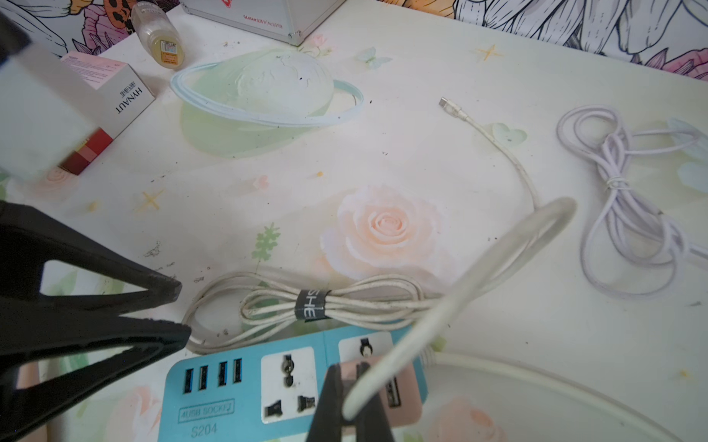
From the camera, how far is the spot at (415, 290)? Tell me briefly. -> Depth: 0.194 m.
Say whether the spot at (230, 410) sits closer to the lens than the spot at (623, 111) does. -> yes
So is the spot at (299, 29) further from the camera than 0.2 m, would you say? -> yes
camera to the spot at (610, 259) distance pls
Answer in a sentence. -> It's roughly 0.204 m from the lens.
